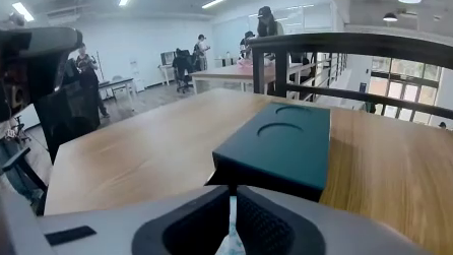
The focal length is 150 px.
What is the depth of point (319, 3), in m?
4.12
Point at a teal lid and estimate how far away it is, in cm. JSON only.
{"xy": [282, 141], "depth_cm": 23.2}
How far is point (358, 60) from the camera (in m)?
5.87
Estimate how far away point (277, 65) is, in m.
0.76
